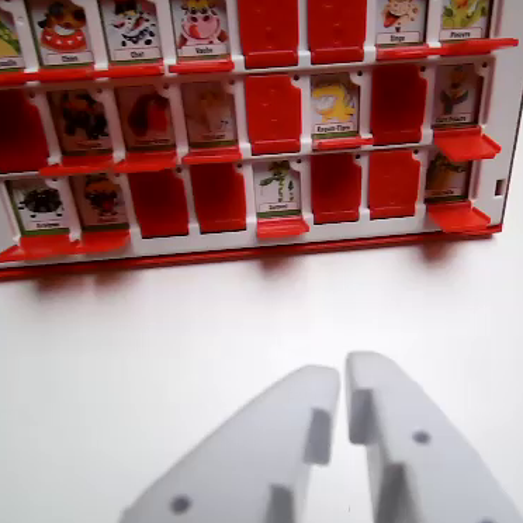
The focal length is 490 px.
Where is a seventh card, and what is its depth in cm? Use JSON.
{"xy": [401, 20], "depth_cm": 23.0}
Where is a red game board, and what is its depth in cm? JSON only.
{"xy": [218, 125], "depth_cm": 24.8}
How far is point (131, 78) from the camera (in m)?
0.23
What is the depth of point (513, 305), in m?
0.27
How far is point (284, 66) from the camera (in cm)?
23.2
